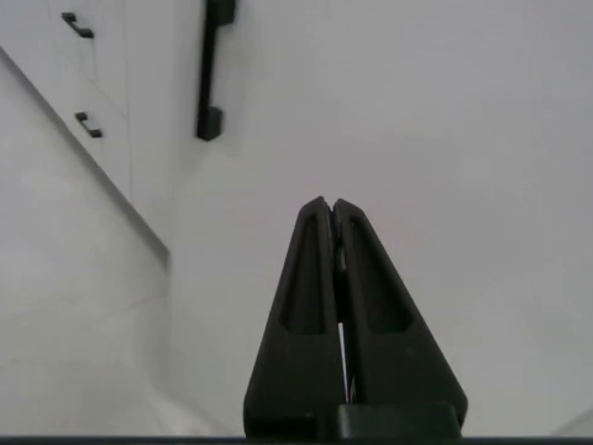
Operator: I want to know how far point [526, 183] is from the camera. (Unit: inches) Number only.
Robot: 10.9
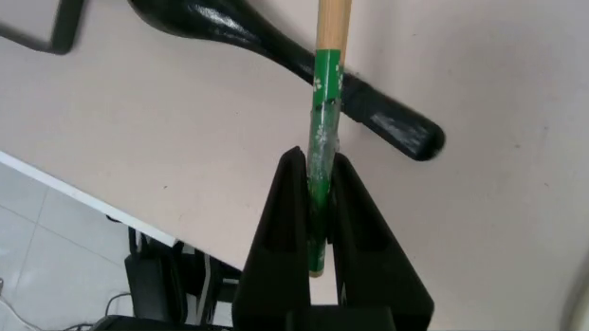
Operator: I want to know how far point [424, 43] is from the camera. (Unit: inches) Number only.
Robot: 6.2
